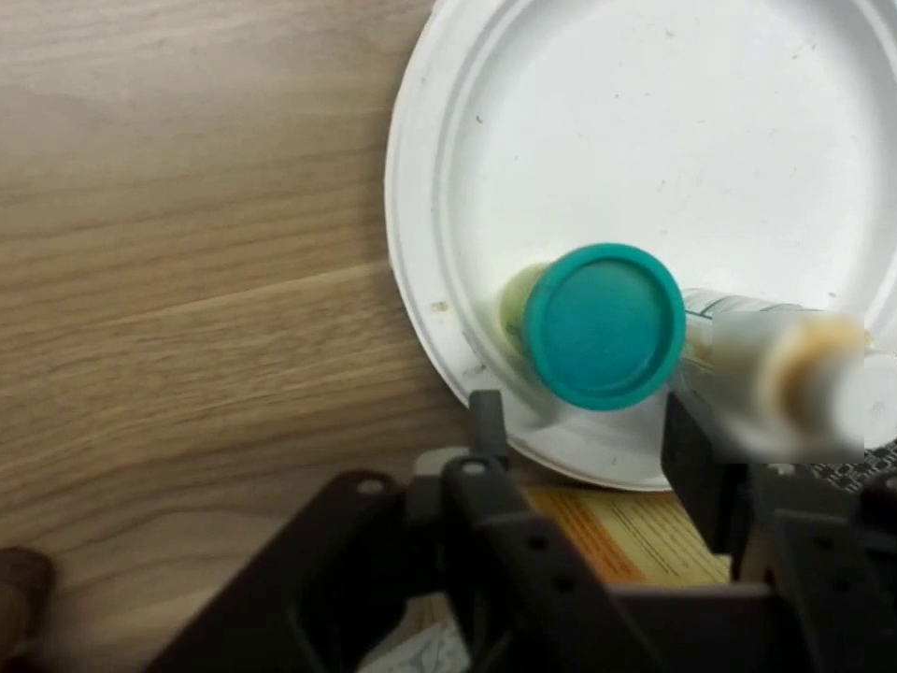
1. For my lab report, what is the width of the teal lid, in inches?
2.0 in
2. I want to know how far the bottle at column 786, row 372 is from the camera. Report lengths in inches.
7.5 in
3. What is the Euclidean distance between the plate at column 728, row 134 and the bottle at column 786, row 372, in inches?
4.2 in
